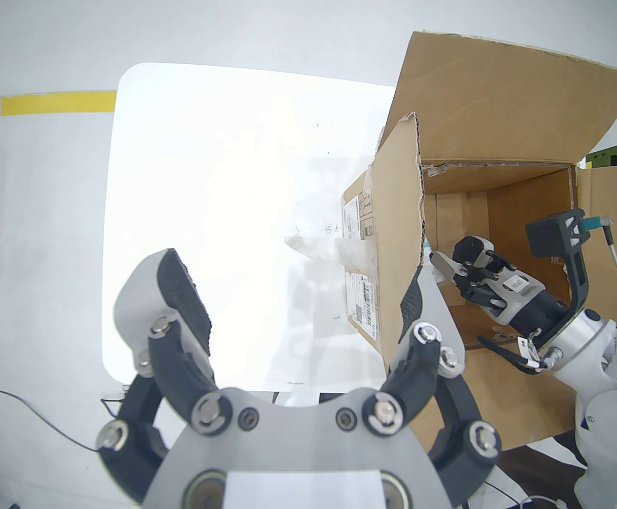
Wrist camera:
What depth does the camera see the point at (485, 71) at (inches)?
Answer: roughly 7.5 inches
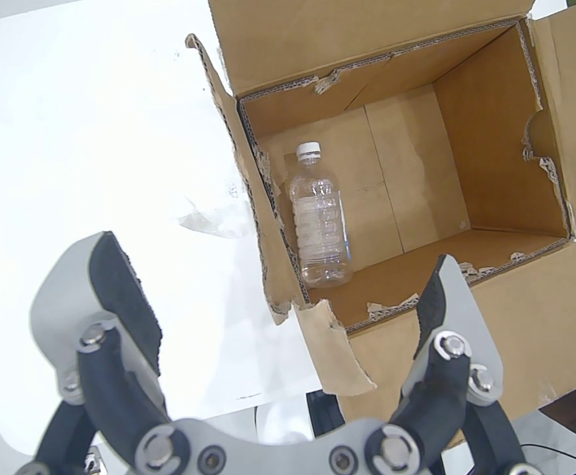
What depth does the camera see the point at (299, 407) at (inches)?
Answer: roughly 30.7 inches
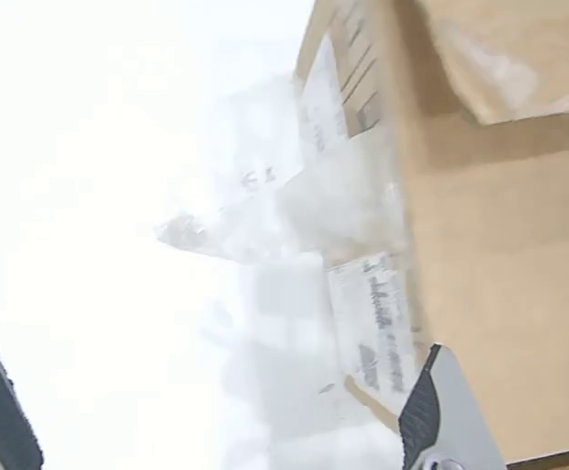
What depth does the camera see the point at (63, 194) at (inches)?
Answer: roughly 12.5 inches
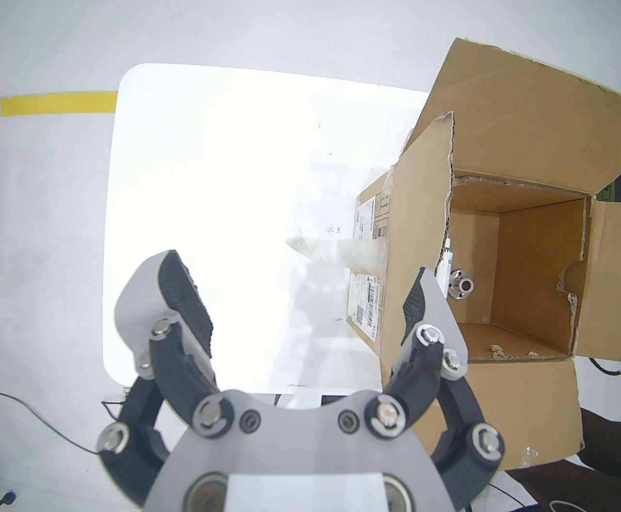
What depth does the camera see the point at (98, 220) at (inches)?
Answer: roughly 38.5 inches
